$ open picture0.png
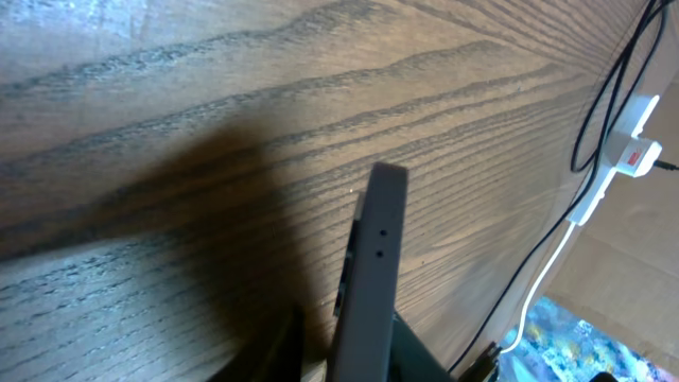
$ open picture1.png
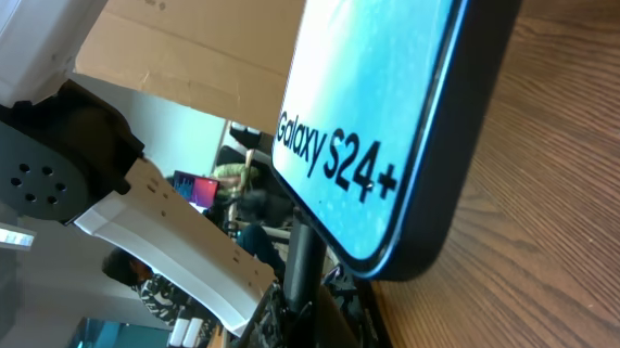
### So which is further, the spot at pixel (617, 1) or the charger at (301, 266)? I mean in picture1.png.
the spot at pixel (617, 1)

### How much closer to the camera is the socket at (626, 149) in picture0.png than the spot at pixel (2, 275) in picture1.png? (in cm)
347.1 cm

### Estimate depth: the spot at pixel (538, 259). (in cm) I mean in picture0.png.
56.5 cm

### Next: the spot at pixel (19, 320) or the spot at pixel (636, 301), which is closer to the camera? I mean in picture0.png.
the spot at pixel (19, 320)

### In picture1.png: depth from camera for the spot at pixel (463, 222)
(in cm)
35.0 cm

